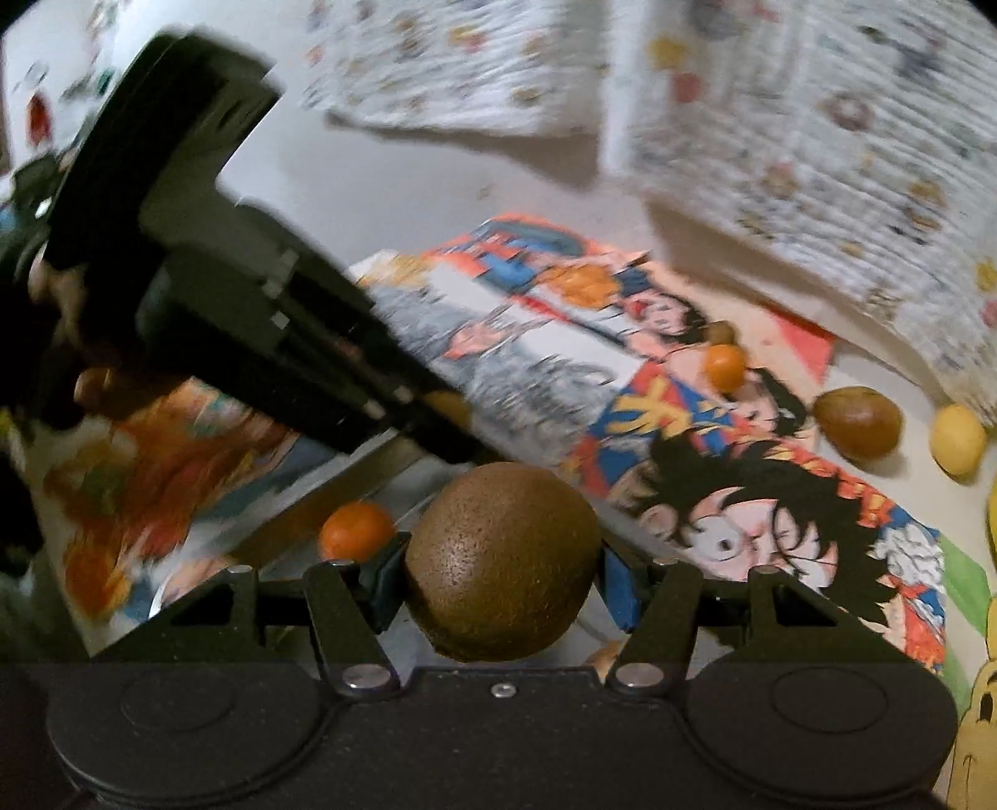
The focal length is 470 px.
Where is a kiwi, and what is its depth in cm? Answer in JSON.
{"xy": [501, 561], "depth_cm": 11.2}
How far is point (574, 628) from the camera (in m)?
0.185
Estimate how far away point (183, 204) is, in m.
0.117
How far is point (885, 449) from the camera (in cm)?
23.8
